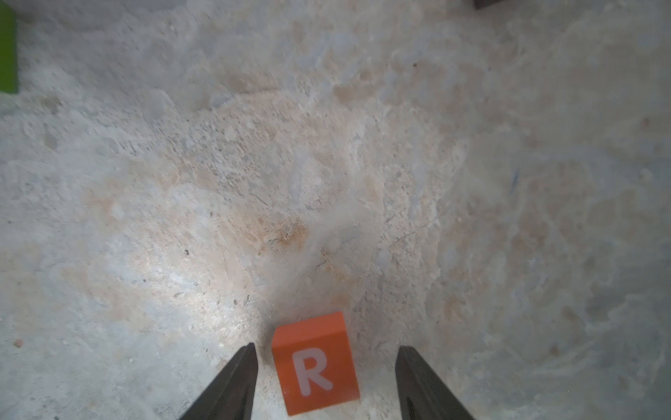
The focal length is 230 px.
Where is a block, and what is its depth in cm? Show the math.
Pixel: (311, 344)
Opposite edges: (277, 373), (351, 354)
Span in pixels = √((351 - 277)² + (373 - 354)²) = 76 px
True span ≈ 3.0 cm
Distance = focal length · true span / span in pixels = 230 · 3.0 / 76 = 9.1 cm
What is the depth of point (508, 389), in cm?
11.6
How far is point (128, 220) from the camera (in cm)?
10.2
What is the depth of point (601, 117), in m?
0.106
